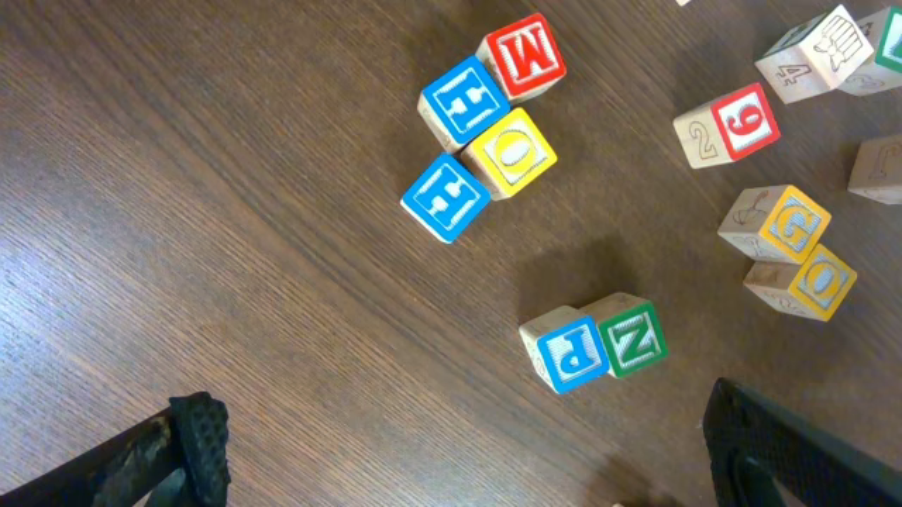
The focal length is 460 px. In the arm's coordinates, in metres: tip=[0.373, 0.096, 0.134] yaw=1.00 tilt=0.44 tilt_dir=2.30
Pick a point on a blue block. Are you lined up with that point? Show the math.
Blue block: pixel (571, 347)
Spot straight below the gripper: (414, 311)
Gap right in the picture ≈ 0.073 m
Gap up in the picture ≈ -0.014 m
Picture right, in the arm's axes = (cos(yaw), sin(yaw)) = (cos(1.00), sin(1.00)) = (0.540, 0.841)
Picture up, in the arm's axes = (-sin(yaw), cos(yaw)) = (-0.841, 0.540)
Move = gap right * picture right + gap up * picture up = 0.073 * (0.540, 0.841) + (-0.014) * (-0.841, 0.540) = (0.051, 0.054) m
Goal = tip + move = (0.373, 0.096) + (0.051, 0.054) = (0.424, 0.150) m
Distance to move = sqrt(0.051^2 + 0.054^2) = 0.074 m
Lined up (within 0.02 m)? 0.074 >= 0.02, so no
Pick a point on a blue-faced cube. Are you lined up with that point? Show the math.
Blue-faced cube: pixel (446, 199)
Spot straight below the gripper: (414, 311)
Gap right in the picture ≈ 0.013 m
Gap up in the picture ≈ 0.054 m
Picture right, in the arm's axes = (cos(yaw), sin(yaw)) = (cos(1.00), sin(1.00)) = (0.540, 0.841)
Picture up, in the arm's axes = (-sin(yaw), cos(yaw)) = (-0.841, 0.540)
Move = gap right * picture right + gap up * picture up = 0.013 * (0.540, 0.841) + 0.054 * (-0.841, 0.540) = (-0.038, 0.040) m
Goal = tip + move = (0.373, 0.096) + (-0.038, 0.040) = (0.335, 0.136) m
Distance to move = sqrt((-0.038)^2 + 0.040^2) = 0.055 m
Lined up (within 0.02 m)? 0.055 >= 0.02, so no
